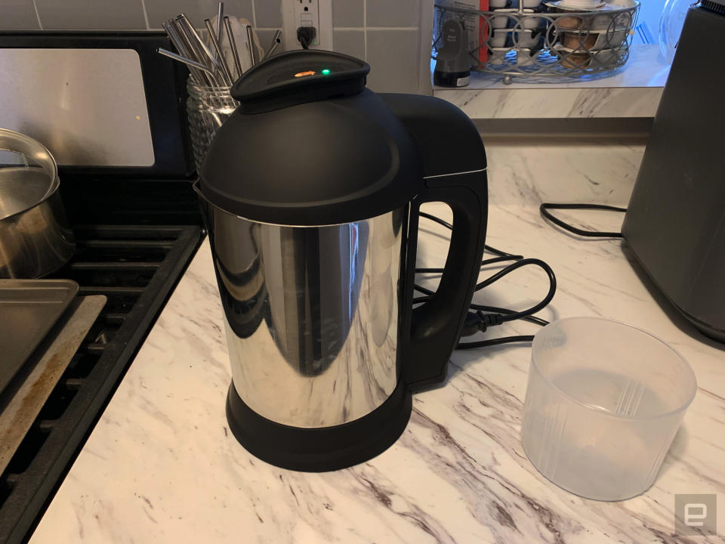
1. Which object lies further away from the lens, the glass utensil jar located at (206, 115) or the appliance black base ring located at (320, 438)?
glass utensil jar
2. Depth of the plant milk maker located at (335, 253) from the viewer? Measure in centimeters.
56.3
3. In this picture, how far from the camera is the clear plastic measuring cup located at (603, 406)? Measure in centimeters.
67.9
